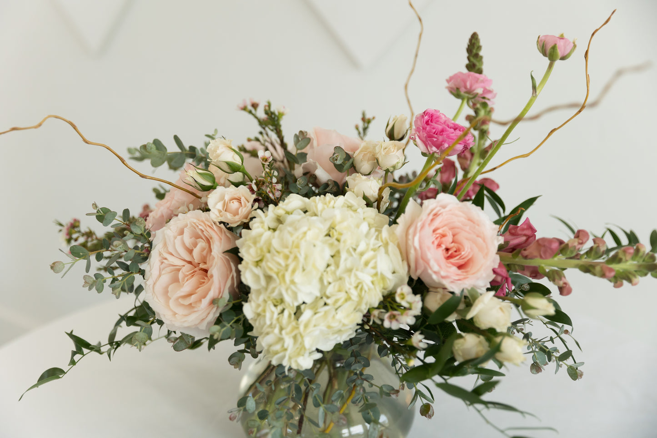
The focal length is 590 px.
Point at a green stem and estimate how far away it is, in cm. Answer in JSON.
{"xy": [508, 129], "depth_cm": 55.8}
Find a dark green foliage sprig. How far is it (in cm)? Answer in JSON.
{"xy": [474, 54], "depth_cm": 60.5}
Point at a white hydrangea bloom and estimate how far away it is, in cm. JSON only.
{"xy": [316, 273], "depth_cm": 49.5}
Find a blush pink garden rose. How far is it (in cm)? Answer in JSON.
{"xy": [191, 273], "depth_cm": 56.0}
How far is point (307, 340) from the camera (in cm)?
50.4
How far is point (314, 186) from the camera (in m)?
0.64
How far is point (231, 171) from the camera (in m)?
0.59
